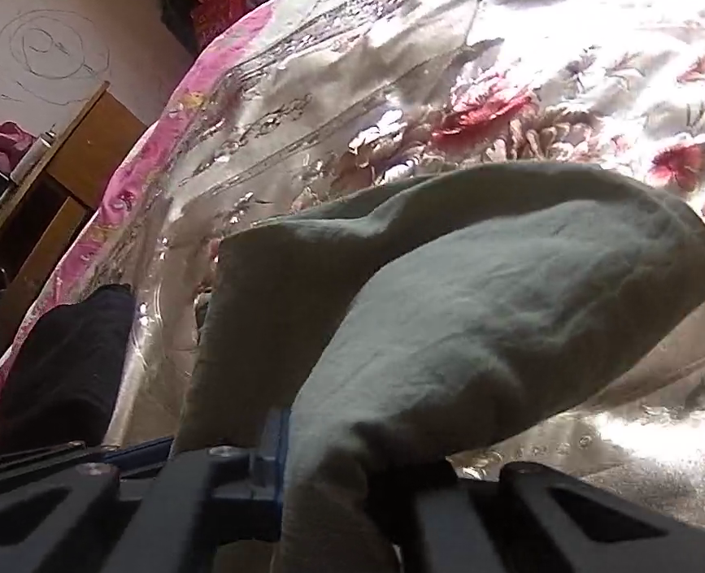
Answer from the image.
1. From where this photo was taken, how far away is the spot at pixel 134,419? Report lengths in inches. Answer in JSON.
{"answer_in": 18.9}
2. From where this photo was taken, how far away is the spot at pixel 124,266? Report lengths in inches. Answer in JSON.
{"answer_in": 31.9}
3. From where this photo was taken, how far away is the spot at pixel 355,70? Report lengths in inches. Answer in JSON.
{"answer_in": 26.1}
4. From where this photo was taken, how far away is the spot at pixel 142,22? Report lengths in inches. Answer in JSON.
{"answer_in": 94.5}
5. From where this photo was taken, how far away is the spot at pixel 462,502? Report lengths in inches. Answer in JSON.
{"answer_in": 3.2}
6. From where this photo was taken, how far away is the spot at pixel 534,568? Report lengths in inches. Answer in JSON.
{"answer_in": 2.8}
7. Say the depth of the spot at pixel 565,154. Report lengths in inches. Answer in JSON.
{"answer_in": 13.9}
